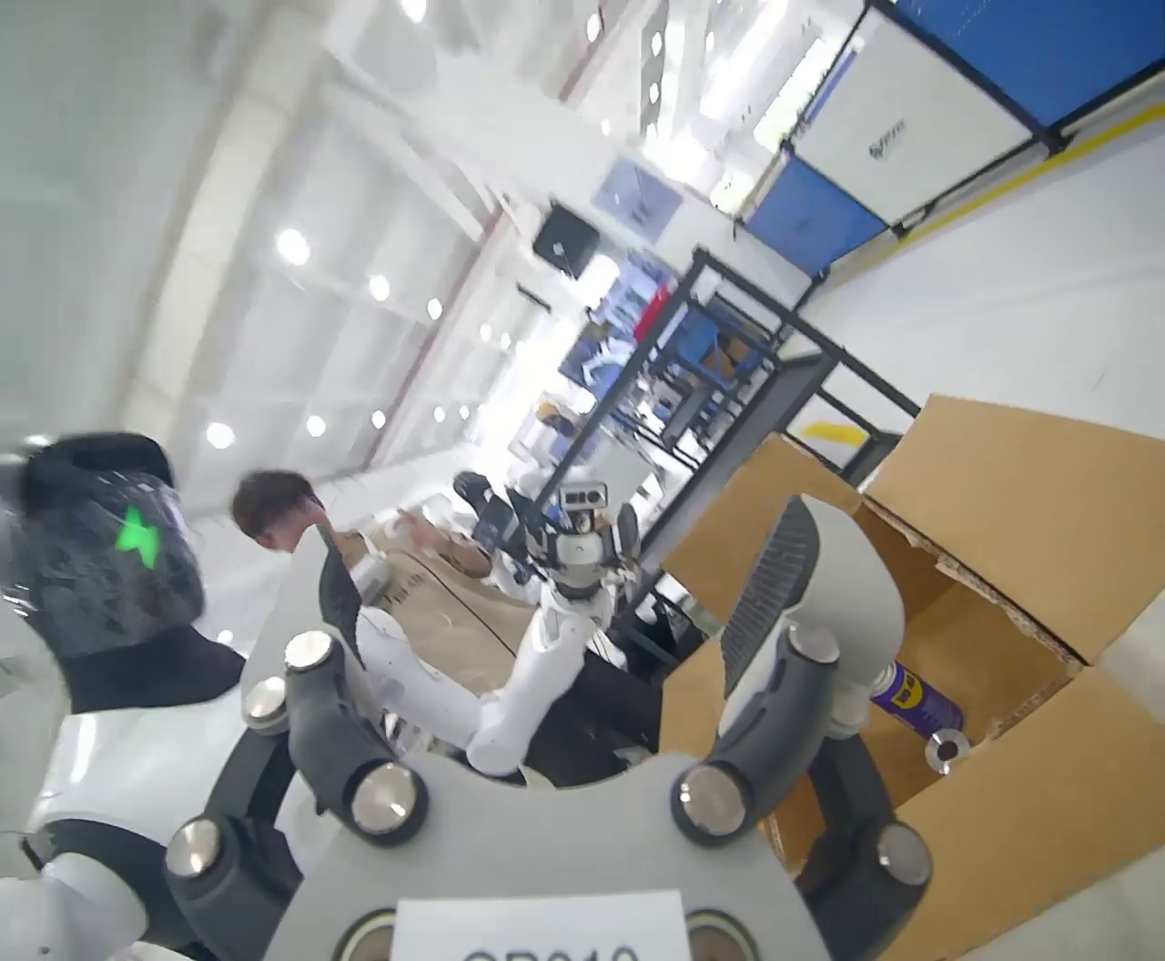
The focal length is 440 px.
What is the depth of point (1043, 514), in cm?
26.3
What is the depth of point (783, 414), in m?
0.89
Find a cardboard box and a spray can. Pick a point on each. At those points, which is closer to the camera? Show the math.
Cardboard box: at (1017, 531), depth ≈ 27.5 cm
Spray can: at (899, 692), depth ≈ 38.3 cm
Compare the depths: 27.5 < 38.3
Closer to the camera: cardboard box
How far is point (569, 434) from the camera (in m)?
1.15
